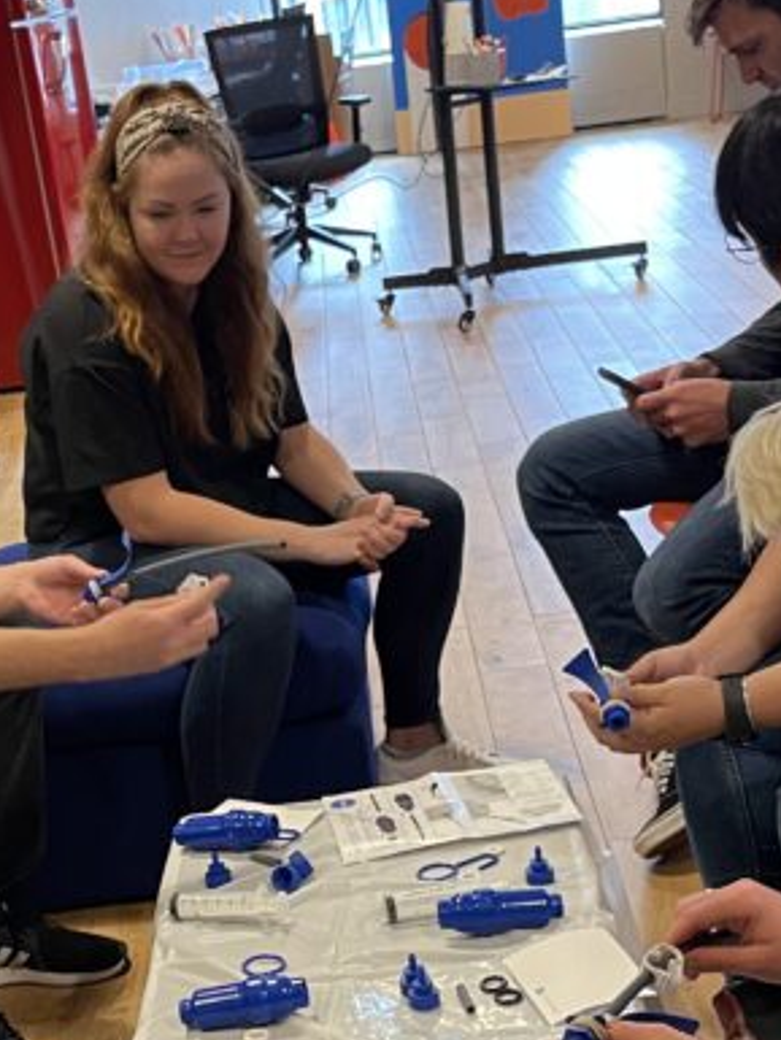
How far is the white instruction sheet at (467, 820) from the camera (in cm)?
225.6
